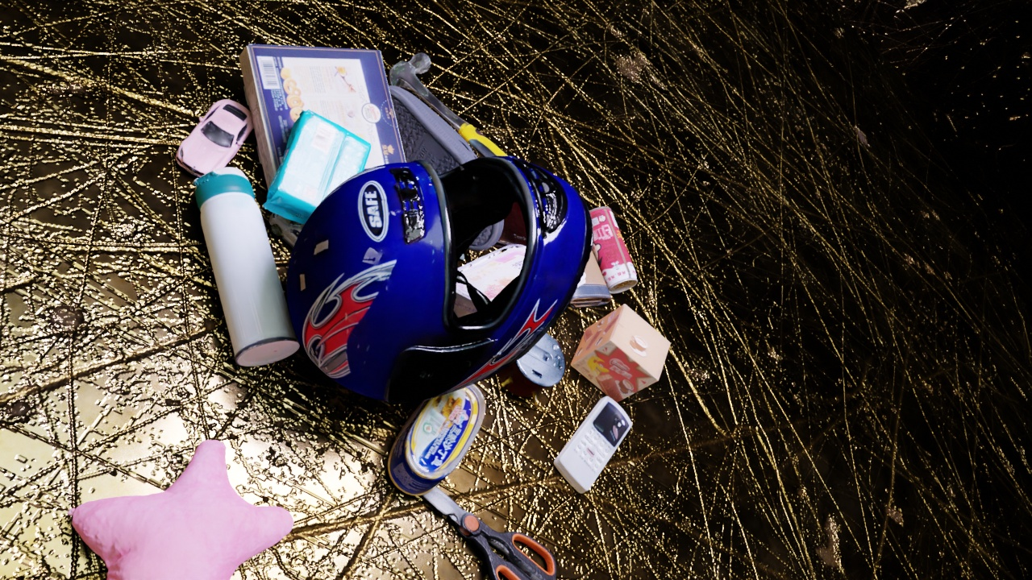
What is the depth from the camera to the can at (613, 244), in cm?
118.6
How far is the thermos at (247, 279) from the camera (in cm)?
81.5
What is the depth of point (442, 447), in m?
0.83
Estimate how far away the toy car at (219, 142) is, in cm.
88.7
